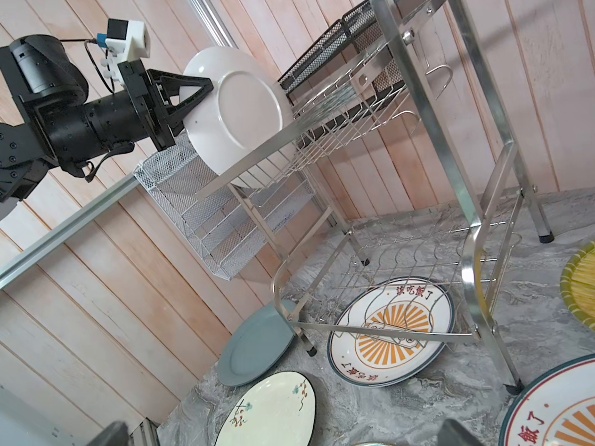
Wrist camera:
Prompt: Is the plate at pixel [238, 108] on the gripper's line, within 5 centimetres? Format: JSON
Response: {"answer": false}

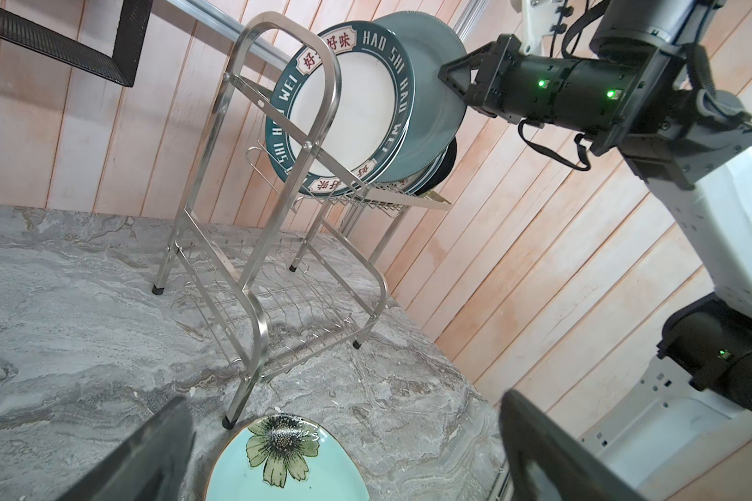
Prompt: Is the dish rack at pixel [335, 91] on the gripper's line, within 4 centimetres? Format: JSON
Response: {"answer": false}

